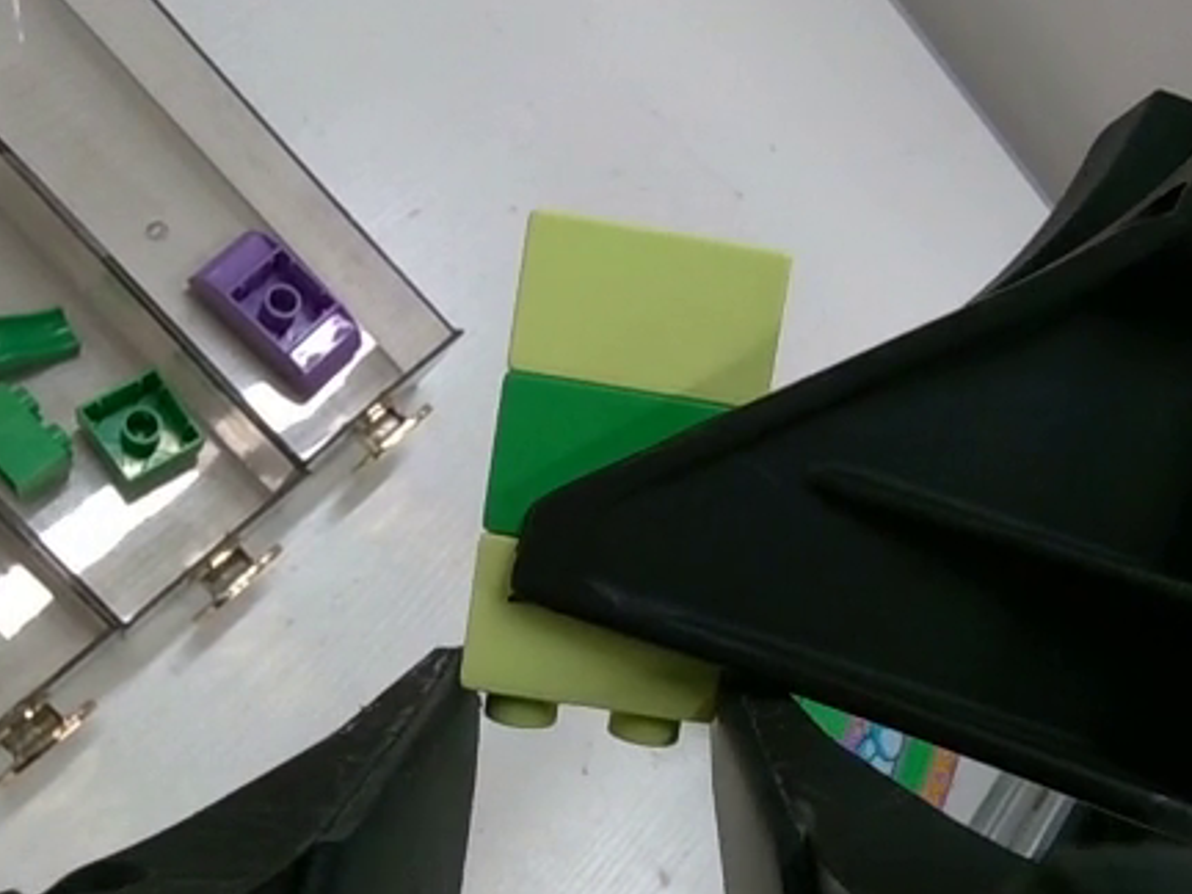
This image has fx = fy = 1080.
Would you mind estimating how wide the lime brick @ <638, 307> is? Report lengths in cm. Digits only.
1.8
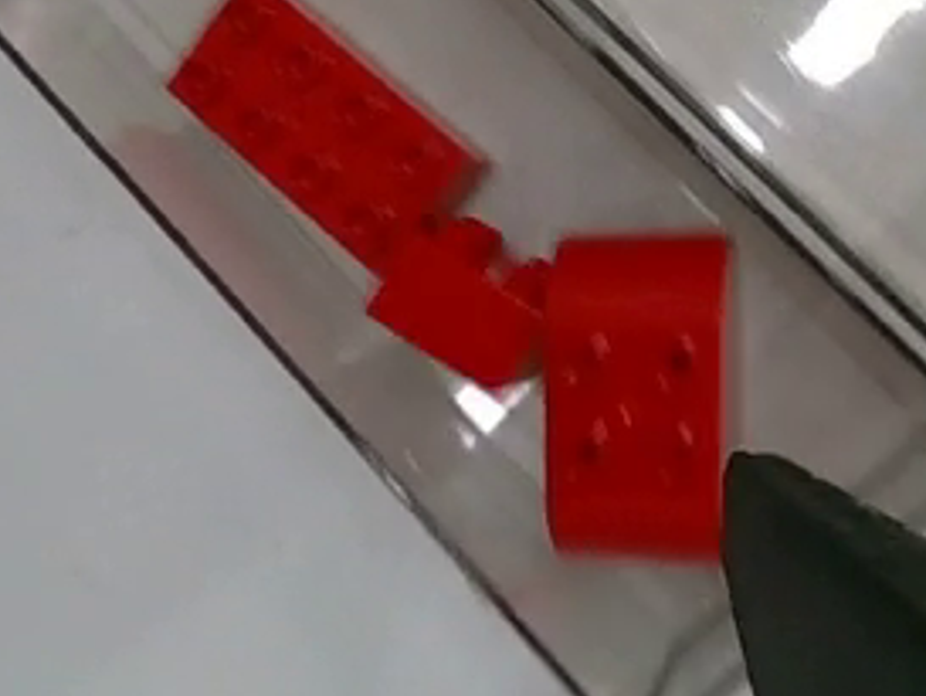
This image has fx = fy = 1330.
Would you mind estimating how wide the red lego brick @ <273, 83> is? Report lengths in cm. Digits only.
3.0
